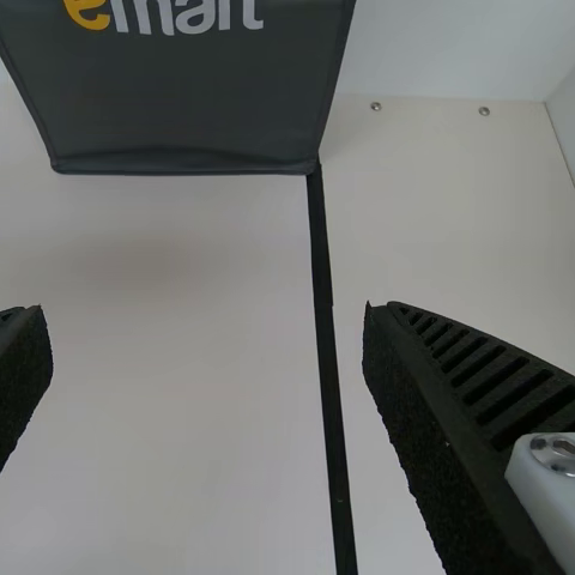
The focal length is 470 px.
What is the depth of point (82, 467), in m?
0.40
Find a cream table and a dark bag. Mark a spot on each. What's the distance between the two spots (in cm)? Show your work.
Cream table: at (157, 359), depth ~ 44.1 cm
Dark bag: at (180, 108), depth ~ 44.0 cm
Offset across the image ~ 23.7 cm
Depth offset = 44.1 - 44.0 = 0.1 cm
Distance = sqrt(offset across the image**2 + depth offset**2) = sqrt(23.7**2 + 0.1**2) = 23.7 cm
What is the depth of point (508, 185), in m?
0.55
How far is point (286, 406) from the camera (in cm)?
42.8
